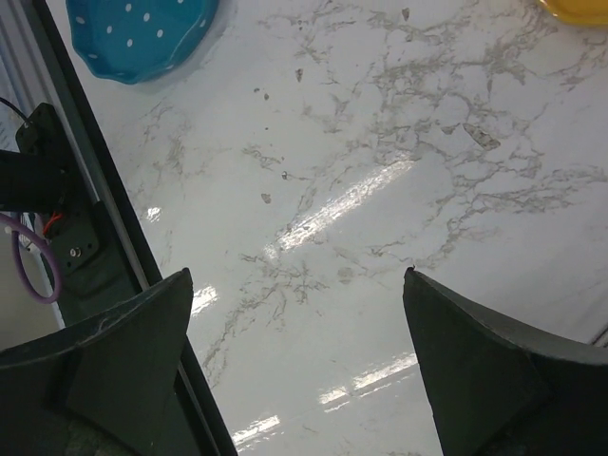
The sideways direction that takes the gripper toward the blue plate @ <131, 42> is left.
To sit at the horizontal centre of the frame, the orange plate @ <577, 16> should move left.
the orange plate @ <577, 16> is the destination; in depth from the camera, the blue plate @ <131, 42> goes closer
